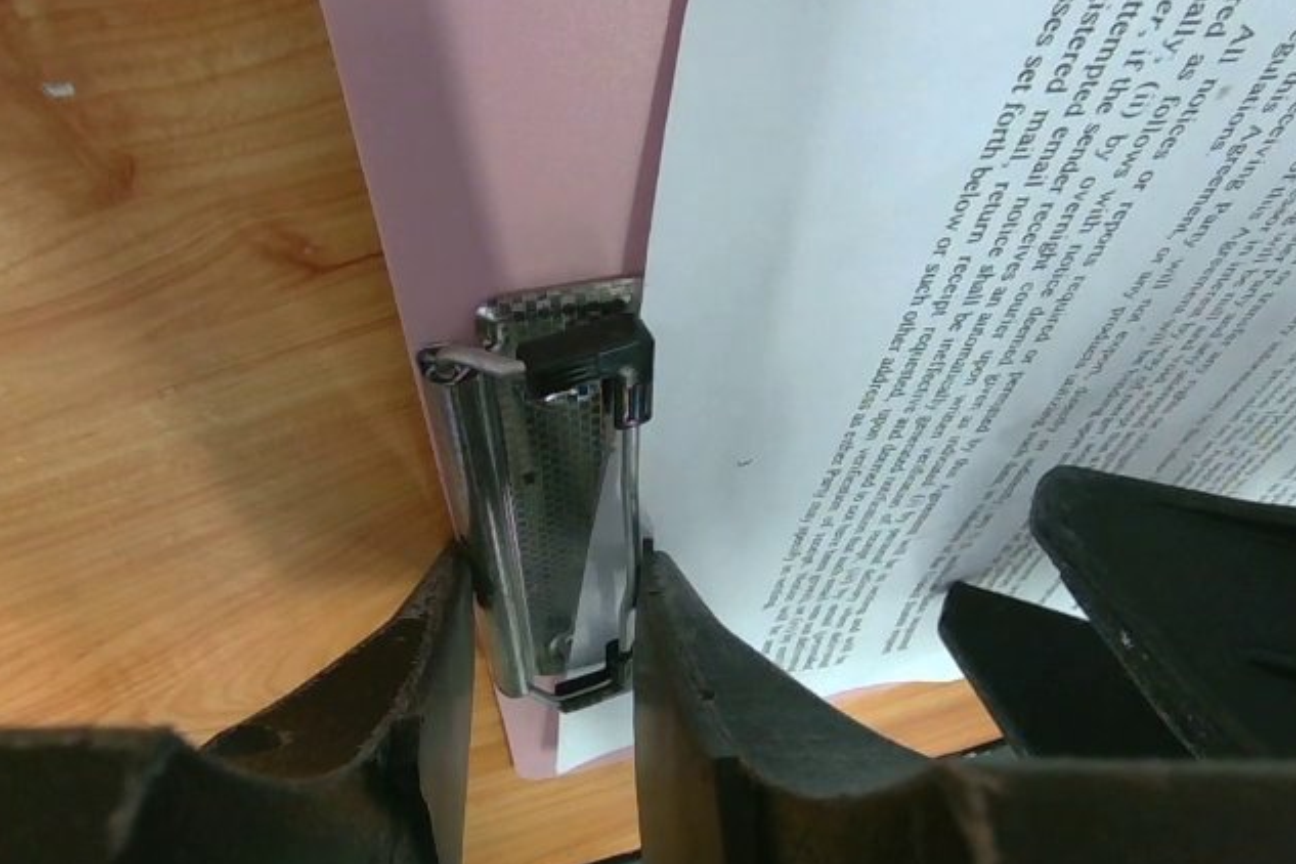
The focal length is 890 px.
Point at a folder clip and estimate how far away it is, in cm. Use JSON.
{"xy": [541, 408], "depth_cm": 11.4}
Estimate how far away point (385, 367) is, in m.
0.114
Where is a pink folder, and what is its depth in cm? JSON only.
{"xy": [504, 56], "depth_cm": 8.5}
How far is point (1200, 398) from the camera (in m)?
0.163
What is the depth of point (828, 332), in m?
0.124
